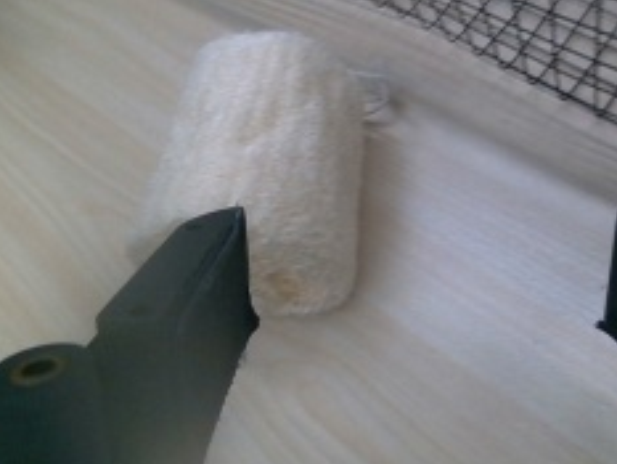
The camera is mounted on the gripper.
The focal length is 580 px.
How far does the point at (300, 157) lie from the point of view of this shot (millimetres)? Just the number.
167
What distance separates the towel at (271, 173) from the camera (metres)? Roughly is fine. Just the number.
0.16
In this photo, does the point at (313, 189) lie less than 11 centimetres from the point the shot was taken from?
no
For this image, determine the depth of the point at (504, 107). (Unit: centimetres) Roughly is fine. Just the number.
20
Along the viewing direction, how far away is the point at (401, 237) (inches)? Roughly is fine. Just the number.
8
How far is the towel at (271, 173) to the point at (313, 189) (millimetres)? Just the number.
13
